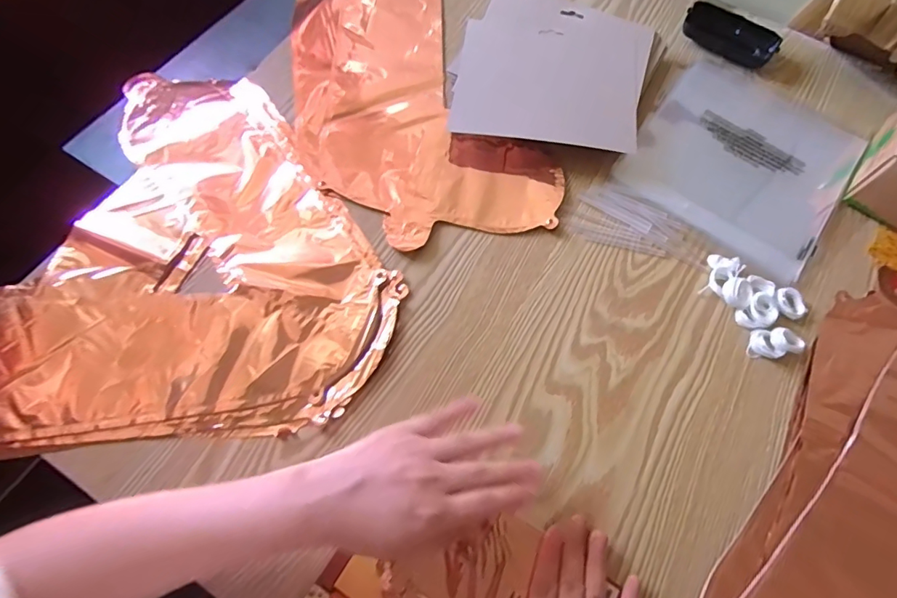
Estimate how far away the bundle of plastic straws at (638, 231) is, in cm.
47.0
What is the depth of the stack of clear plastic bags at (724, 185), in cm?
50.7
